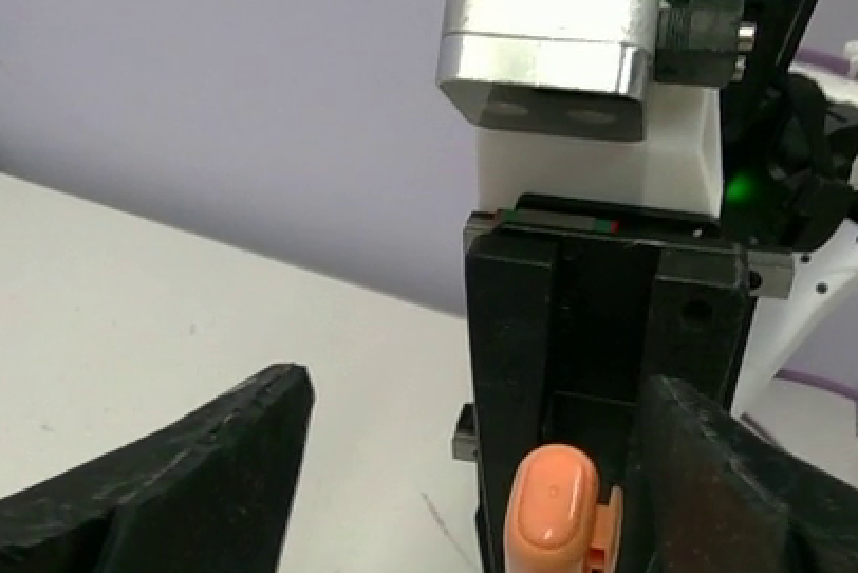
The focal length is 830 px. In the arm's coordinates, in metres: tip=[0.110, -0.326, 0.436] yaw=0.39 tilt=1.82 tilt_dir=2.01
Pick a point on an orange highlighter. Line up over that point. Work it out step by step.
Orange highlighter: pixel (558, 525)
Going straight down, the gripper lands: below the image
Error right in the image ≈ 0.015 m
Error up in the image ≈ -0.026 m (measured parallel to the ground, though from here the point appears above the landing spot)
Image right, in the arm's axes = (cos(yaw), sin(yaw)) = (cos(0.39), sin(0.39)) = (0.925, 0.380)
Image up, in the arm's axes = (-sin(yaw), cos(yaw)) = (-0.380, 0.925)
Move = error right × image right + error up × image up = 0.015 × (0.925, 0.380) + (-0.026) × (-0.380, 0.925) = (0.024, -0.018) m
Target = tip + move = (0.110, -0.326) + (0.024, -0.018) = (0.134, -0.344) m
Length of the move = √(0.024² + (-0.018)²) = 0.030 m
Lined up already (within 0.02 m)? 0.030 ≥ 0.02, so no
